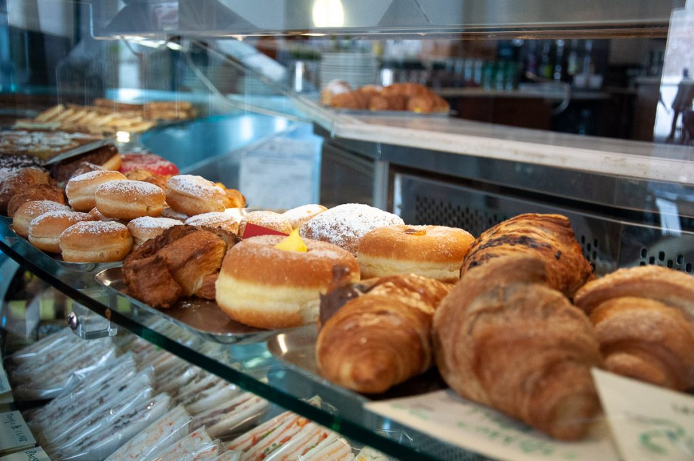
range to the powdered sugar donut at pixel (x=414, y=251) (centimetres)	74.7
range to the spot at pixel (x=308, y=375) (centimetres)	62.1
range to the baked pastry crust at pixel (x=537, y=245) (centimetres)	68.5
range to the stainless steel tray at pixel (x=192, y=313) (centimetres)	73.4
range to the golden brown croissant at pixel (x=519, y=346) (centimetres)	55.4
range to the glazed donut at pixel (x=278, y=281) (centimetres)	68.4
